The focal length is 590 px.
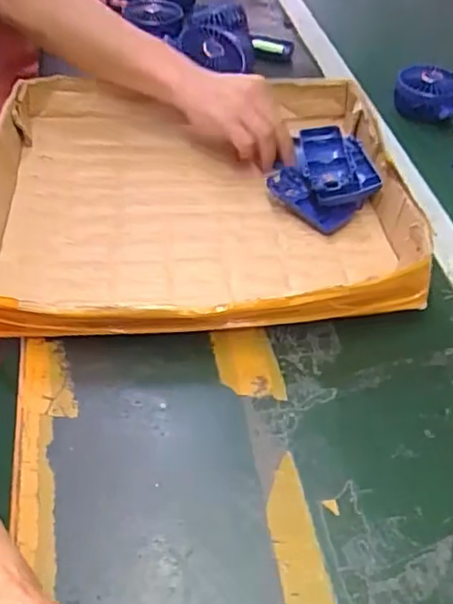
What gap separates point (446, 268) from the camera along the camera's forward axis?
0.577 meters

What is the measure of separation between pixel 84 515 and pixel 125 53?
19.15 inches

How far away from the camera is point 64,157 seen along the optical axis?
0.674 m

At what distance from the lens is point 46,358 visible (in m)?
0.487

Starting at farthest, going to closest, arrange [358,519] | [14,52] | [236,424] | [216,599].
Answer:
[14,52] > [236,424] > [358,519] > [216,599]

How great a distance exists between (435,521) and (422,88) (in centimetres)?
57.2

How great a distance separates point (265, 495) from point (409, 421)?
0.436 ft

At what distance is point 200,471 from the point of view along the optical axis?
1.387 ft

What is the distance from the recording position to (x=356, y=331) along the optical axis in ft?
1.708

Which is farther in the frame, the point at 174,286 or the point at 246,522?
the point at 174,286

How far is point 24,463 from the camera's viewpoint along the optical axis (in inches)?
16.43

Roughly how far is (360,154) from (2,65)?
0.523m

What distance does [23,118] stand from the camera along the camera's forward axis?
0.674 meters

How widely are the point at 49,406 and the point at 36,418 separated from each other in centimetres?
1.4

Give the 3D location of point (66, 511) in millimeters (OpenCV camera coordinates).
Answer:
(-110, 145, 394)

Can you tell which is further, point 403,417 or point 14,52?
point 14,52

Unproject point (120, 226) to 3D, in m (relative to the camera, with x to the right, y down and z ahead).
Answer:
(-0.106, -0.074, 0.601)

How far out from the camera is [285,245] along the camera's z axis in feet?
1.942

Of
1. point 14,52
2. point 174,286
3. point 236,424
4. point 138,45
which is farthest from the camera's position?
point 14,52

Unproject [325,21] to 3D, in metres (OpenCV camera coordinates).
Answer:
(0.200, -0.559, 1.239)

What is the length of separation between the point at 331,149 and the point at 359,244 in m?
0.117

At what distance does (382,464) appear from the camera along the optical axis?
427 mm

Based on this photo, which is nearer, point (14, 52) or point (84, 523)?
point (84, 523)
